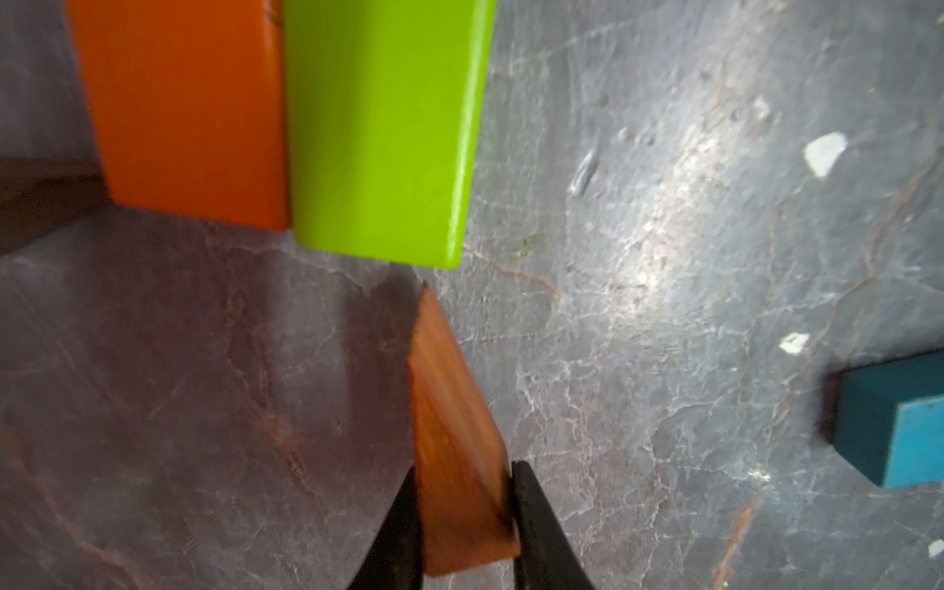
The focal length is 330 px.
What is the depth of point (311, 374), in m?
0.10
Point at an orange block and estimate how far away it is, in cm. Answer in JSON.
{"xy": [178, 62], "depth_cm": 4.8}
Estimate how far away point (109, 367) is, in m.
0.10
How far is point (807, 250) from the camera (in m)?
0.09
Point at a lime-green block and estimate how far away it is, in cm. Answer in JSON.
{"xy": [385, 62], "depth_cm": 4.8}
